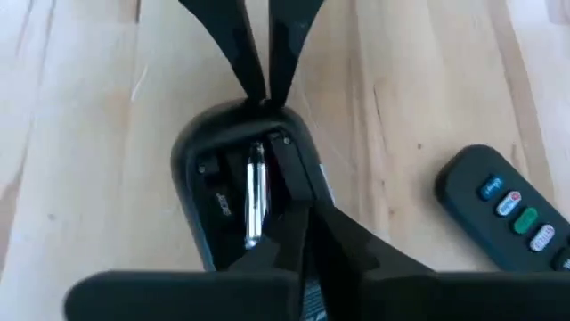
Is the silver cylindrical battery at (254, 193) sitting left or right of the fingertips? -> left
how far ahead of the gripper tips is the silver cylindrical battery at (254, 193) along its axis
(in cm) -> 0.7
